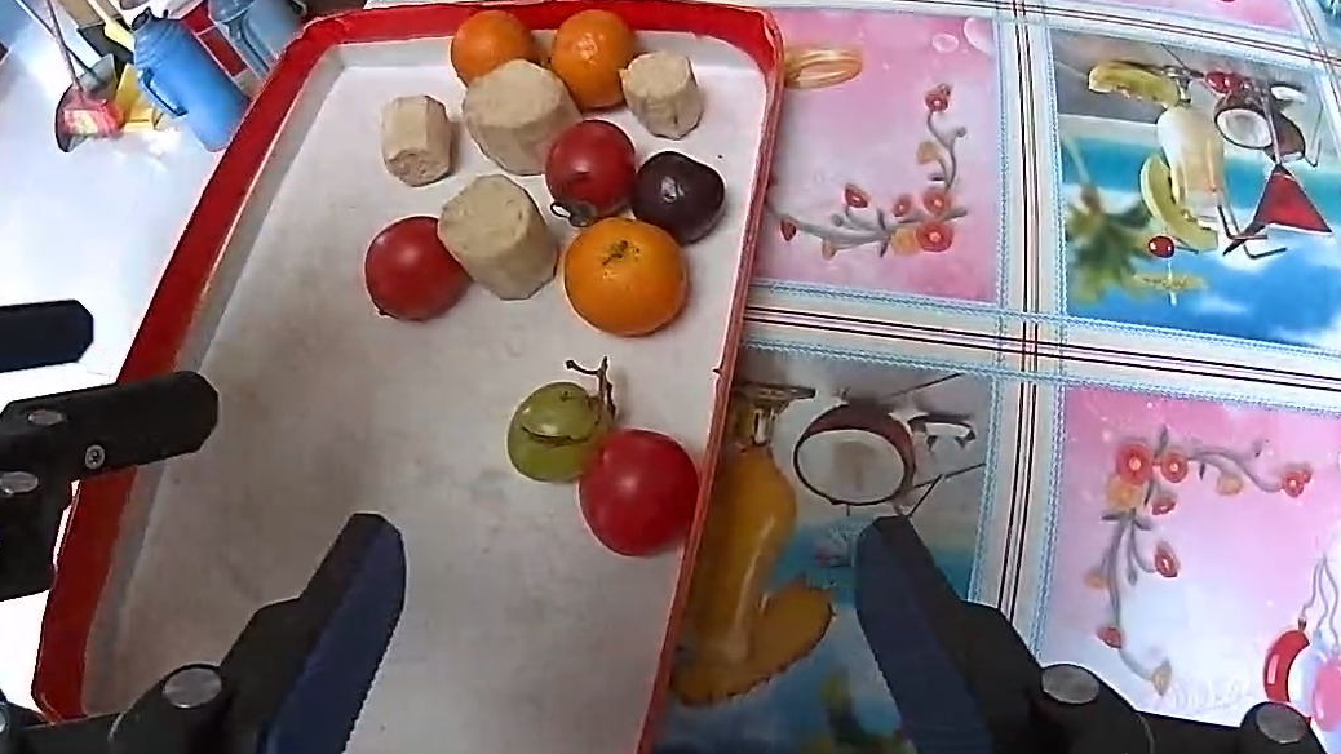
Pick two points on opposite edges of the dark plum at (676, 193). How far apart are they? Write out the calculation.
Physical size ~ 3.0 cm
Endpoints: (637, 171), (720, 219)
Size in the image = sqrt((720 - 637)**2 + (219 - 171)**2) = 96 px
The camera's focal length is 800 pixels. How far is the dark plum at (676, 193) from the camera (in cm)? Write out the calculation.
Distance = focal length * physical size / size in the image = 800 * 3.0 / 96 = 25.0 cm
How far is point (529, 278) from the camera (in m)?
0.248
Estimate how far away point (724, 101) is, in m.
0.281
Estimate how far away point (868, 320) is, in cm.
23.0
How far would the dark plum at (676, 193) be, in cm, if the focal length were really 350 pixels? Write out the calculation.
Distance = focal length * physical size / size in the image = 350 * 3.0 / 96 = 10.9 cm
